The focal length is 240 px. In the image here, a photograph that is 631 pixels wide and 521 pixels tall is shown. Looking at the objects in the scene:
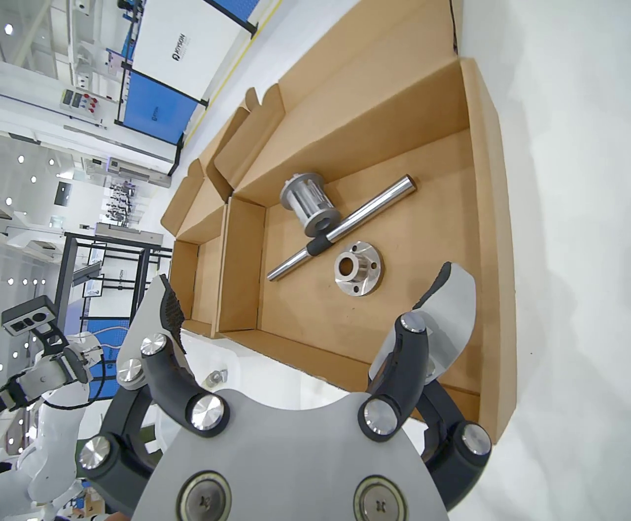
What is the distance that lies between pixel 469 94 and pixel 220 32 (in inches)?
138.59

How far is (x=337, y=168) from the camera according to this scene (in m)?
0.274

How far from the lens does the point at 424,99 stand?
174 millimetres

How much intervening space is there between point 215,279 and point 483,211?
0.509m

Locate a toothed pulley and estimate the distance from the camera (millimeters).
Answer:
[308,207], 264 millimeters

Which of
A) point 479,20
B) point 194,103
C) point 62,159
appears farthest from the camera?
point 62,159

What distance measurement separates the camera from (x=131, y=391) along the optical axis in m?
0.072

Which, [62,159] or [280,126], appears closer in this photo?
[280,126]

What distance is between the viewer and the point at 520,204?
0.526 feet

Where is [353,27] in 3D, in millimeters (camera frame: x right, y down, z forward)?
(56, -315, 314)

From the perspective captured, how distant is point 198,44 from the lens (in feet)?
8.440

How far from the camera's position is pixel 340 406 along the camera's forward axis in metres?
0.064

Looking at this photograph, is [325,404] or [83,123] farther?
[83,123]

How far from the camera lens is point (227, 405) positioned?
6.0 cm

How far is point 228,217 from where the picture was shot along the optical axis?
0.362 metres

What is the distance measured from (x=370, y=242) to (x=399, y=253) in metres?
0.034

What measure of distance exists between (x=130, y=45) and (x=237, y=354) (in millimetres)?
3880

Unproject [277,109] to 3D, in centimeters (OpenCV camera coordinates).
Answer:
(-6.7, -26.5, 42.9)
